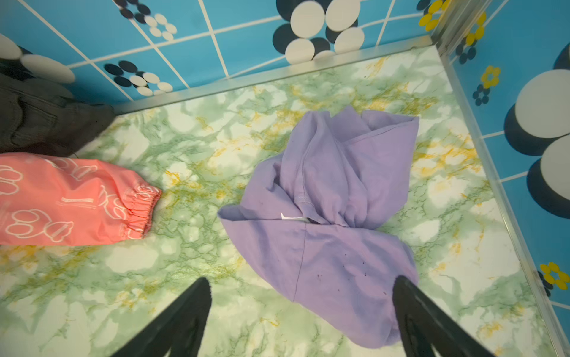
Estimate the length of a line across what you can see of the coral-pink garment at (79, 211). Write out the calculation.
True span ≈ 13.1 cm
Endpoints: (79, 245), (80, 159)
Apparent span = sqrt((80 - 79)^2 + (245 - 159)^2) = 86 px
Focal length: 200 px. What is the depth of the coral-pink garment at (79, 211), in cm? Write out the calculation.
Depth = focal length * true span / apparent span = 200 * 13.1 / 86 = 30.5 cm
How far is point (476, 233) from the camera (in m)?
0.275
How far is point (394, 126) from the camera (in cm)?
27.8
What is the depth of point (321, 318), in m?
0.269
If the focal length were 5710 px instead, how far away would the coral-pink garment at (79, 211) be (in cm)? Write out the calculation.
Depth = focal length * true span / apparent span = 5710 * 13.1 / 86 = 869.8 cm
